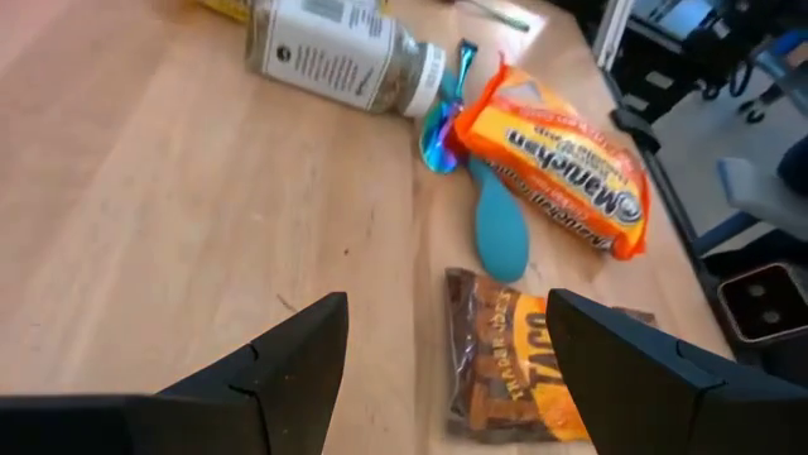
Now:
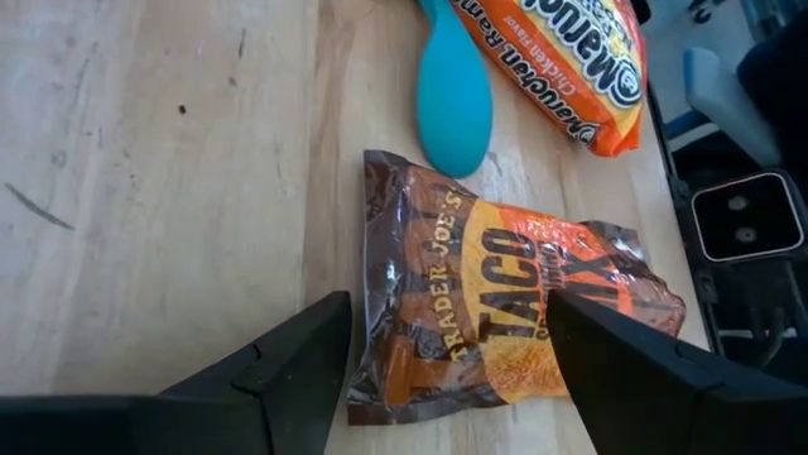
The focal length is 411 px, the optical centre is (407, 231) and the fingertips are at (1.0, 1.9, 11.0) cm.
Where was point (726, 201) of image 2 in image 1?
[747, 289]
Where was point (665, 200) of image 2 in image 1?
[696, 293]
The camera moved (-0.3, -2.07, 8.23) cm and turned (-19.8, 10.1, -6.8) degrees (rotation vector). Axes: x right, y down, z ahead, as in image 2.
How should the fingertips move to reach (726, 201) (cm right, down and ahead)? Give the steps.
Same point in image 1: (747, 289)
Lens distortion: small
With the camera's turn undone = (747, 289) rotated by (19.8, -10.1, 6.8) degrees = (639, 179)
Shift in x = 639 − 726 = -87 px
Pixels from centre = 639 − 407 = 232 px
Depth = (focal length × move right − pixels from centre × move ahead) ÷ shift = (411 × (-0.3) − 232 × 8.23) ÷ (-87) = (-123.3 − 1909.36) ÷ (-87) = -2032.66 ÷ (-87) = 23.4 cm
Right of the camera ≈ 18.5 cm
Down from the camera ≈ -1.7 cm
From the fingertips = (right, down, depth) − fingertips = (18.5, -1.7, 23.4) − (1.0, 1.9, 11.0) = (17.5, -3.6, 12.4) cm
Is that point where the fingertips would close? no
